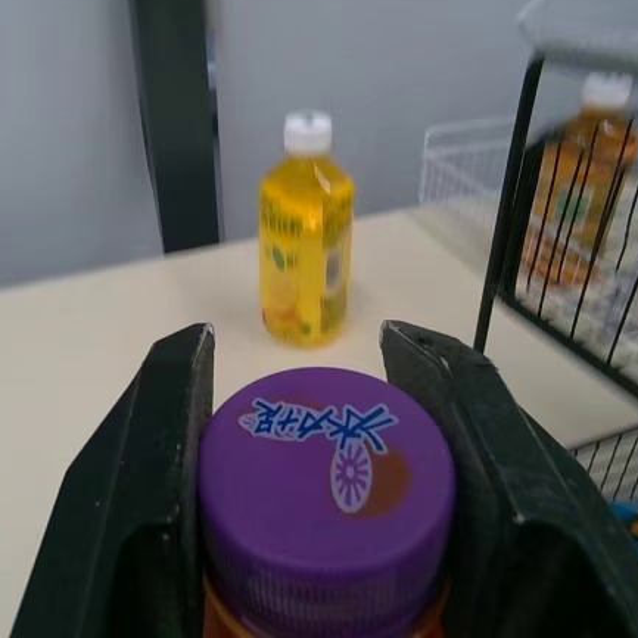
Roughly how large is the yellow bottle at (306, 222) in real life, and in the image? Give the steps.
True size ≈ 15.7 cm
Edges: (306, 112), (306, 345)
Size in the image = 345 - 112 = 233 px
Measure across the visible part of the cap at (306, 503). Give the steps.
True size ≈ 2.8 cm
Edges: (201, 503), (453, 503)
Size in the image = 453 - 201 = 252 px
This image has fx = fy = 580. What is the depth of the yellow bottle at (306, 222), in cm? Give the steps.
Distance = focal length * true size / size in the image = 580 * 15.7 / 233 = 39.1 cm
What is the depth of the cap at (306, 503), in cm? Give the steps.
Distance = focal length * true size / size in the image = 580 * 2.8 / 252 = 6.4 cm
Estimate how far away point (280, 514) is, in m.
0.062
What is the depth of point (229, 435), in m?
0.072
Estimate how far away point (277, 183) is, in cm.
36.9
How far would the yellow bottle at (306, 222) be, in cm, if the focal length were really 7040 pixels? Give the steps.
Distance = focal length * true size / size in the image = 7040 * 15.7 / 233 = 474.4 cm
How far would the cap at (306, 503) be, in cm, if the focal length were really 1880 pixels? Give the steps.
Distance = focal length * true size / size in the image = 1880 * 2.8 / 252 = 20.9 cm
